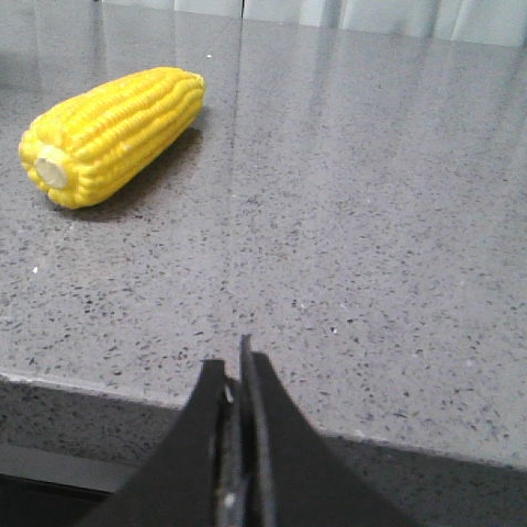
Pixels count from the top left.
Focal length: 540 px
The alignment correction needed for the corn in the end effector's frame is 71 millimeters left and 27 millimeters up.
The depth of the corn is 250 millimeters.
